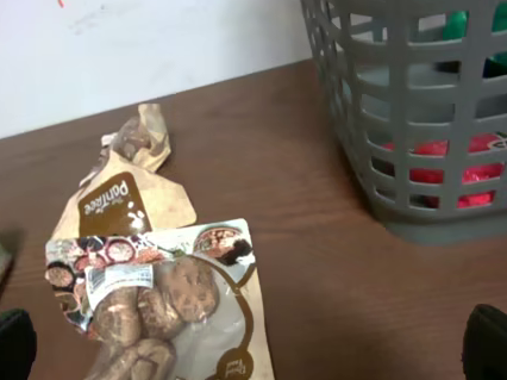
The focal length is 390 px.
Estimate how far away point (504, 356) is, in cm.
7.6
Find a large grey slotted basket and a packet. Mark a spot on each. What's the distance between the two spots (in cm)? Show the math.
Large grey slotted basket: at (402, 104), depth ≈ 19.8 cm
Packet: at (162, 299), depth ≈ 25.7 cm
Gap in the image plane ≈ 17.6 cm
Depth gap = 25.7 - 19.8 = 5.9 cm
Total distance = √(gap in the image plane² + depth gap²) = √(17.6² + 5.9²) = 18.6 cm
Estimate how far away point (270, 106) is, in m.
0.511
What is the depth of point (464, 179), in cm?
23.8
